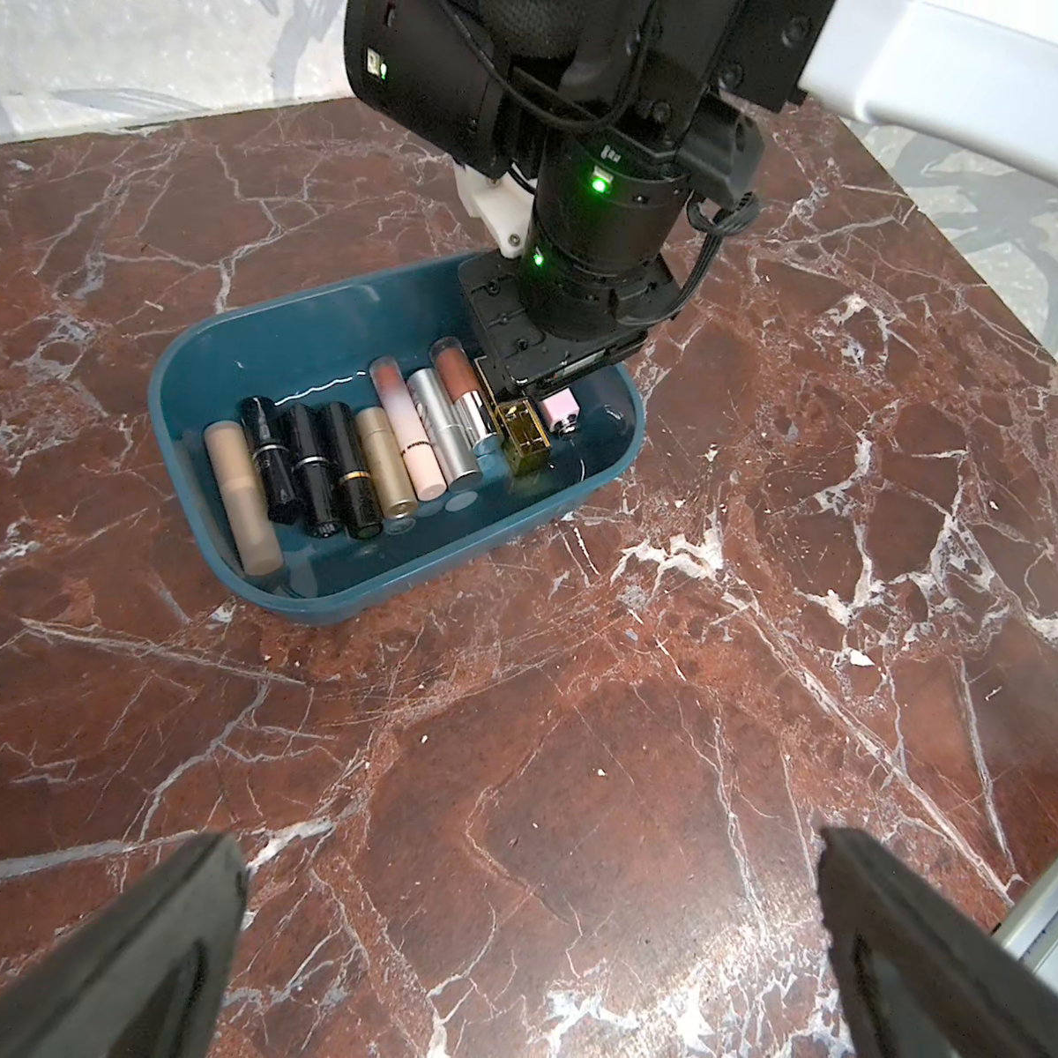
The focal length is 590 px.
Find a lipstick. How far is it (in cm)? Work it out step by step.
Pixel: (385, 372)
Endpoints: (381, 358), (434, 498)
Size in pixels = √((434 − 381)² + (498 − 358)²) = 150 px
True size ≈ 9.5 cm
Depth = focal length × true size ÷ size in pixels = 590 × 9.5 ÷ 150 = 37.4 cm
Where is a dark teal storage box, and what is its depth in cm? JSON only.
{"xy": [292, 346], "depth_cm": 34.7}
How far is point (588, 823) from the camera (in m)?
0.314
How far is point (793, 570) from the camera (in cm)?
40.6
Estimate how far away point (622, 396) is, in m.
0.358
